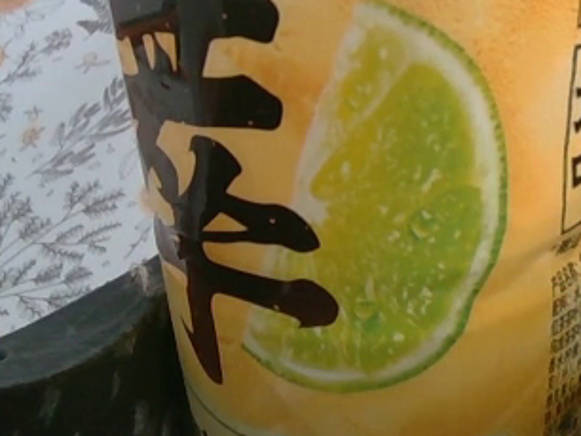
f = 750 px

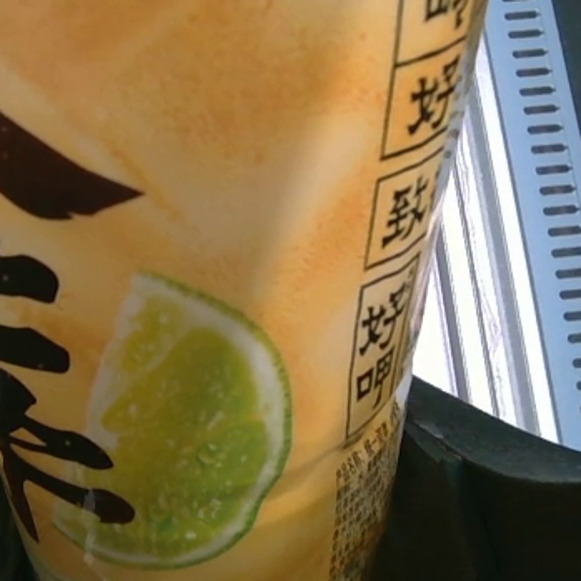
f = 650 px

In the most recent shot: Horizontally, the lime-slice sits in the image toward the left.
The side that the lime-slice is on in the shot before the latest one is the right.
